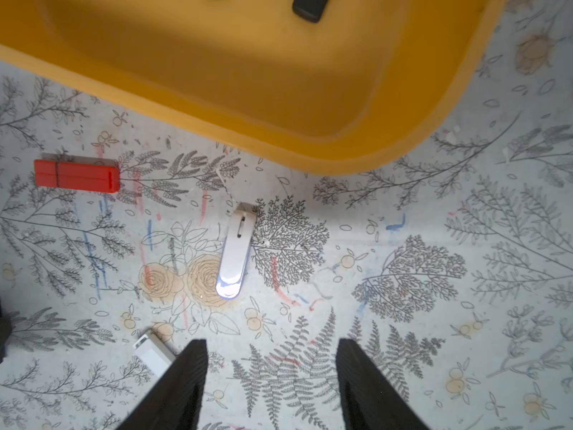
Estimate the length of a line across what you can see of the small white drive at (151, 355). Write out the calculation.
True size ≈ 1.9 cm
Endpoints: (144, 363), (163, 344)
Apparent size = √((163 − 144)² + (363 − 344)²) = 27 px
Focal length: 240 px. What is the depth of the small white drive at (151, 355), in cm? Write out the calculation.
Distance = focal length × true size ÷ apparent size = 240 × 1.9 ÷ 27 = 16.9 cm
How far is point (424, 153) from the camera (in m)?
0.15
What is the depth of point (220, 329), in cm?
18.4
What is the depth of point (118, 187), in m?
0.17
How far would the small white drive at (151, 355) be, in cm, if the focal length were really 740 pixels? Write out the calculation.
Distance = focal length × true size ÷ apparent size = 740 × 1.9 ÷ 27 = 52.1 cm
